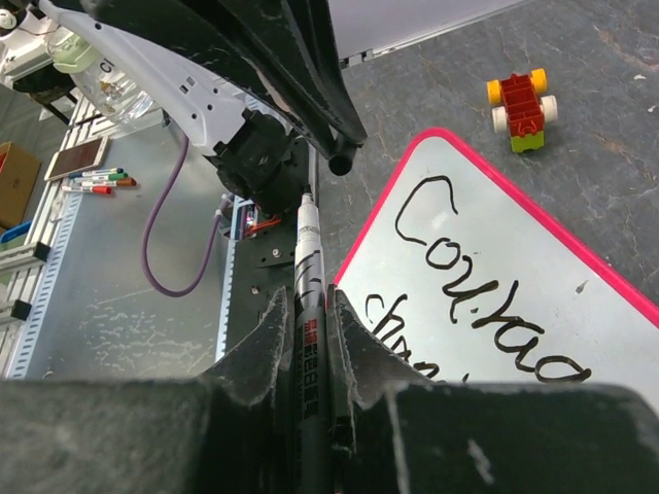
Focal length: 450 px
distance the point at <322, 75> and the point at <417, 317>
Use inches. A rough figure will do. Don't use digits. Seven inches.
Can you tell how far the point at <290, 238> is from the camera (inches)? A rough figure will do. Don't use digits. Twenty-two inches.
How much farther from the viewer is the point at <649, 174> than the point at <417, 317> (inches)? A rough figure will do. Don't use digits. Five inches.
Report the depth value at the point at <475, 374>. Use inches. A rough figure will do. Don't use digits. Eleven inches.
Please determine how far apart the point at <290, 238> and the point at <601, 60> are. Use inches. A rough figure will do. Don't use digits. Sixteen inches.
